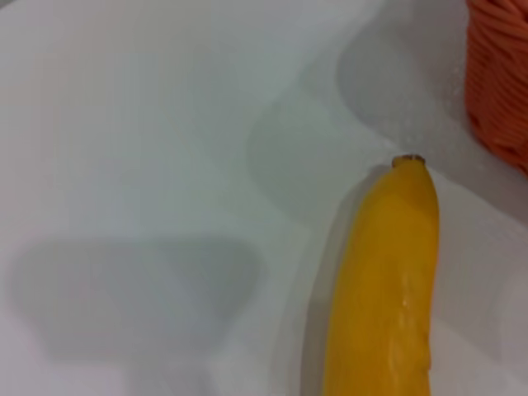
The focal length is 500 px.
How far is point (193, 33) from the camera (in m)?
0.274
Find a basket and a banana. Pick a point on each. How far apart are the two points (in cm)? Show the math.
Basket: pixel (499, 74), depth: about 19.1 cm
Banana: pixel (384, 281), depth: about 18.8 cm
Gap across the image: about 8.9 cm
Depth gap = 19.1 - 18.8 = 0.3 cm
Distance = sqrt(gap across the image^2 + depth gap^2) = sqrt(8.9^2 + 0.3^2) = 8.9 cm
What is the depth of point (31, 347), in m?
0.208
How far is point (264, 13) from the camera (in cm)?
28.1
